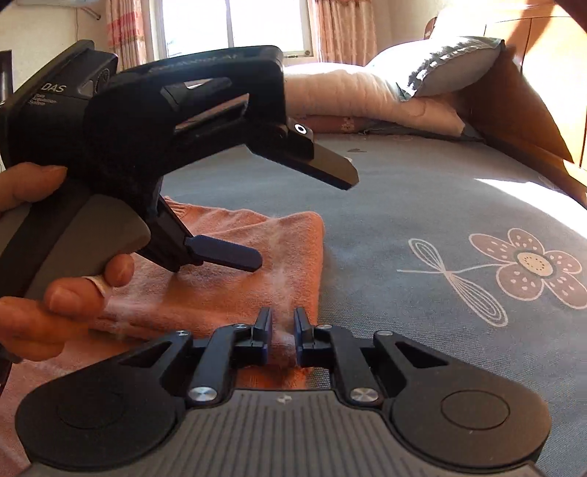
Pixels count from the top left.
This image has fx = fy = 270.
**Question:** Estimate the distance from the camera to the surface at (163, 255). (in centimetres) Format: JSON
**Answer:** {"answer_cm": 17.5}

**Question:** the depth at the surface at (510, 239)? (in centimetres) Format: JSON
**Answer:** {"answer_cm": 22.9}

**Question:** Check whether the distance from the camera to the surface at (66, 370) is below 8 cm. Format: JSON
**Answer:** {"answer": false}

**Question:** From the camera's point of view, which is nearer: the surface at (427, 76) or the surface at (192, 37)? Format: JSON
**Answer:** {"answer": "surface at (427, 76)"}

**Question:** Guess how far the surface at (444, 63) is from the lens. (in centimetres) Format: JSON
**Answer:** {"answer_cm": 50.5}

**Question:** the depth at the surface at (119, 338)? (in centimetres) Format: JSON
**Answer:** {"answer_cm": 17.7}

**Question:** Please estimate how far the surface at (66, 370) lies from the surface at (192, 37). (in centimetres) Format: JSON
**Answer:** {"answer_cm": 279.2}

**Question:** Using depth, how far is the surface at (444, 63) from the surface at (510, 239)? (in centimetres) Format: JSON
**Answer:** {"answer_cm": 58.8}

